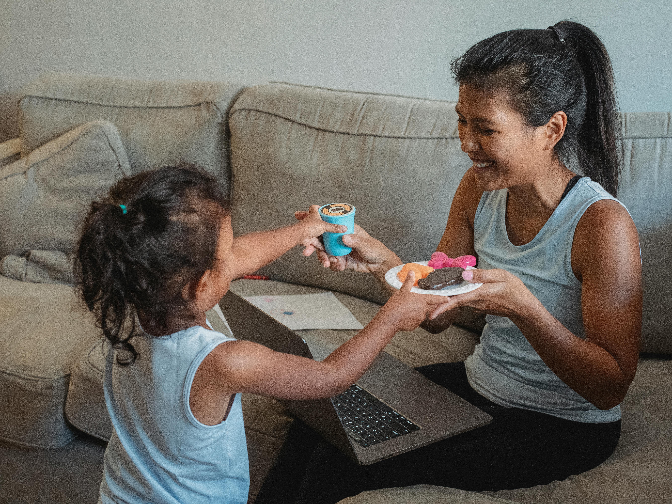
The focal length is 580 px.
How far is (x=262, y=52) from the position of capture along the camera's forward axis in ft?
7.89

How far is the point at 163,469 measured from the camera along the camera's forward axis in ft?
3.12

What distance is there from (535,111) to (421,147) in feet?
2.00

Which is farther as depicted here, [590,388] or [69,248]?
[69,248]

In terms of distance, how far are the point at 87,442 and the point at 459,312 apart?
3.49ft

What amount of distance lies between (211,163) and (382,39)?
0.80 m

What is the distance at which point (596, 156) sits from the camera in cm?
121

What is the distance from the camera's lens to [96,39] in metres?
2.72

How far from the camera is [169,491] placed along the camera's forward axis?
0.97m

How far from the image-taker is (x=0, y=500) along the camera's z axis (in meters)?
1.70

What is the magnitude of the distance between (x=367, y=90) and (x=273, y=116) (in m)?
0.53

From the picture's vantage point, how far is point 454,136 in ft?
5.41

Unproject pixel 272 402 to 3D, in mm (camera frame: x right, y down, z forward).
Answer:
(-150, 354, 1355)

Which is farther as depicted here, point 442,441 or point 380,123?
point 380,123

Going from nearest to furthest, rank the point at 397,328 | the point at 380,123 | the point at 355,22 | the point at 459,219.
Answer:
the point at 397,328 → the point at 459,219 → the point at 380,123 → the point at 355,22

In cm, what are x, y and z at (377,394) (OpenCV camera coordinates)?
(9, 31, 125)

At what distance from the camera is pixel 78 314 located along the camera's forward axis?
69.5 inches

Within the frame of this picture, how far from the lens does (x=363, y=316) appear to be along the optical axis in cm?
172

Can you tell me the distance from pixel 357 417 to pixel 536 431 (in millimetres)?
346

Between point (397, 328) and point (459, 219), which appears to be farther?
point (459, 219)

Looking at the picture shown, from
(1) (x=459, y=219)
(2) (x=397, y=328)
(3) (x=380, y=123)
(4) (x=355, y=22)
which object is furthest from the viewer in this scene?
(4) (x=355, y=22)

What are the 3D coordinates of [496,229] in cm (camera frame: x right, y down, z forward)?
(36, -5, 131)

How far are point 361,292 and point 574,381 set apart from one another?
0.87 m
